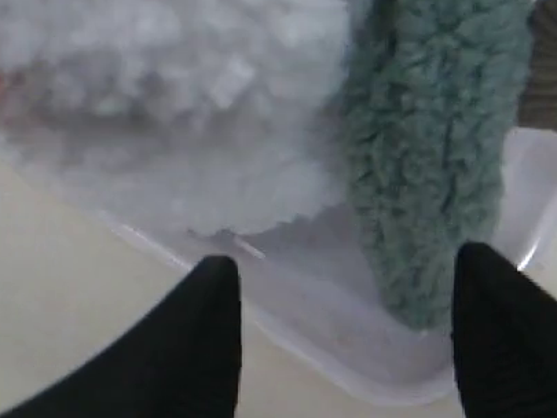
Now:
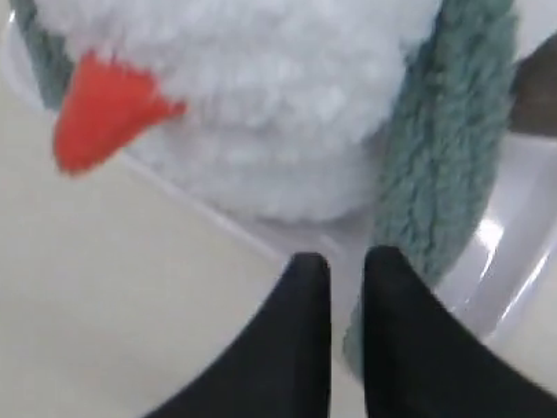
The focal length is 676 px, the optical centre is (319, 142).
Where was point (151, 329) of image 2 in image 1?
[49, 351]
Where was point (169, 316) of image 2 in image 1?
[70, 337]
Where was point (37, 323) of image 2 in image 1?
out of view
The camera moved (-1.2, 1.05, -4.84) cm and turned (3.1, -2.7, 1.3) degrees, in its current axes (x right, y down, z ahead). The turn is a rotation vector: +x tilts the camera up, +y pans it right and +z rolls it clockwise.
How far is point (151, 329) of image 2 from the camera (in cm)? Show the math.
Same point in image 1: (49, 351)
Lens distortion: small
Without the rotation = (49, 351) rotated by (-3.1, 2.7, -1.3) degrees = (86, 394)
Disparity in x = 86 - 151 = -65 px
Pixels from centre = 86 - 319 = -233 px
Depth = (focal length * move right - pixels from centre * move ahead) / disparity = (676 * (-1.2) - (-233) * (-4.84)) / (-65) = (-811.2 - 1127.72) / (-65) = -1938.92 / (-65) = 29.8 cm
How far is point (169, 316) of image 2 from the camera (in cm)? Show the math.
Same point in image 1: (70, 337)
Lens distortion: small
Without the rotation = (70, 337) rotated by (-3.1, 2.7, -1.3) degrees = (106, 379)
Disparity in x = 106 - 169 = -63 px
Pixels from centre = 106 - 319 = -213 px
Depth = (focal length * move right - pixels from centre * move ahead) / disparity = (676 * (-1.2) - (-213) * (-4.84)) / (-63) = (-811.2 - 1030.92) / (-63) = -1842.12 / (-63) = 29.2 cm
